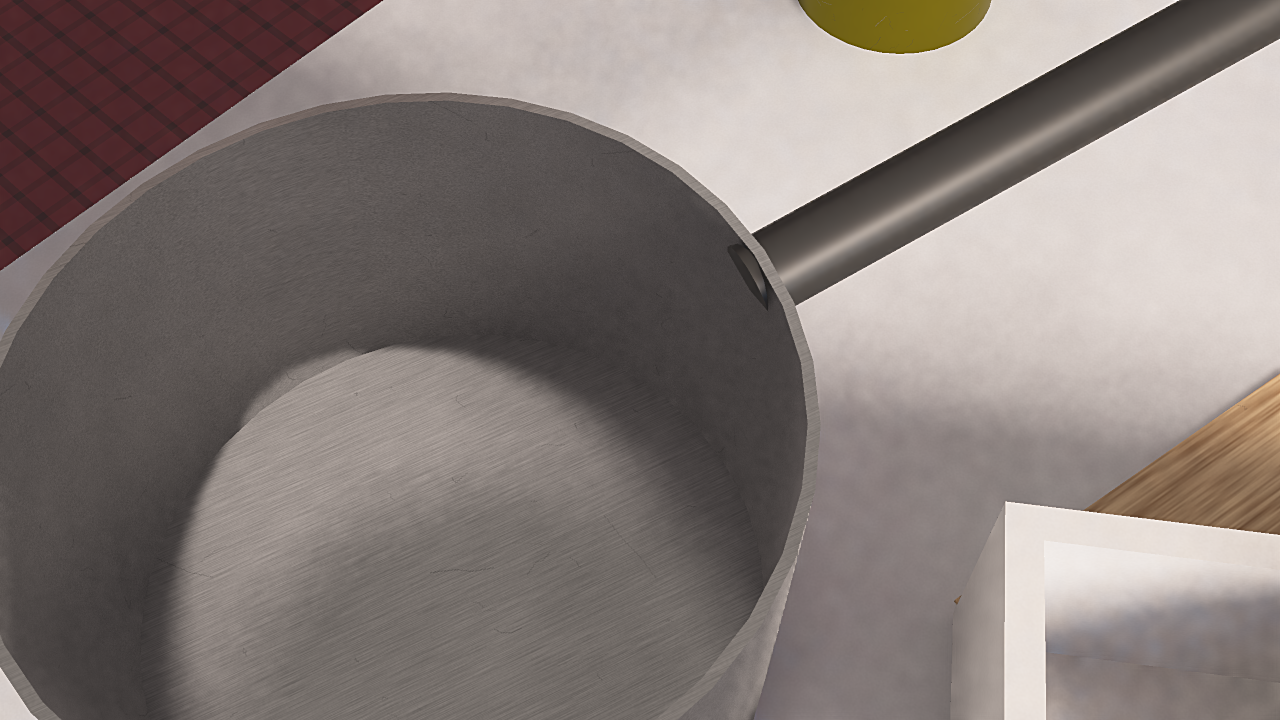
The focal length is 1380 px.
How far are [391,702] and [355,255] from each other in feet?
0.44

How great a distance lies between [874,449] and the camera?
1.463 ft

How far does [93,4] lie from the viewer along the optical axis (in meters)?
1.51

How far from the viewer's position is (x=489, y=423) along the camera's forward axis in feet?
1.47

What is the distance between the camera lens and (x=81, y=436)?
37.2 centimetres

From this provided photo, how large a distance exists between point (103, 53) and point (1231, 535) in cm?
138.6

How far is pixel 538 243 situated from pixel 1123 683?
0.707 feet

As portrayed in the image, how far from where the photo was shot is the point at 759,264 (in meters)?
0.34

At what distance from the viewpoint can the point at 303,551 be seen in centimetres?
42.5

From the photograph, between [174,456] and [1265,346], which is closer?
[174,456]

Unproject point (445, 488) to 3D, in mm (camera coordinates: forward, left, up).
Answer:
(436, 62, -41)

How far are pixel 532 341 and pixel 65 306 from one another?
15.8 centimetres

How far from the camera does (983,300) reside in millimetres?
477

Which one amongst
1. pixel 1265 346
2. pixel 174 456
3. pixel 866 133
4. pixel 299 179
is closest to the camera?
pixel 299 179

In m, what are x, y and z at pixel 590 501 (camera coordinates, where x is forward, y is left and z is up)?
(0.433, 0.016, -0.045)

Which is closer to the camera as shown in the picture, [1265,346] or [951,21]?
[1265,346]

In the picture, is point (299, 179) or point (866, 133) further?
point (866, 133)

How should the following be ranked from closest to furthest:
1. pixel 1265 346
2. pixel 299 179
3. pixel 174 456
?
pixel 299 179 < pixel 174 456 < pixel 1265 346

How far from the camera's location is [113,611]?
392 mm

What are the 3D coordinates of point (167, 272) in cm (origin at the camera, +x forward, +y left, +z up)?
(38.2, 13.1, 2.4)

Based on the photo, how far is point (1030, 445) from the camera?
44.6cm

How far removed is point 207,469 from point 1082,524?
0.27 m

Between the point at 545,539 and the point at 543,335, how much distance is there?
0.07 m
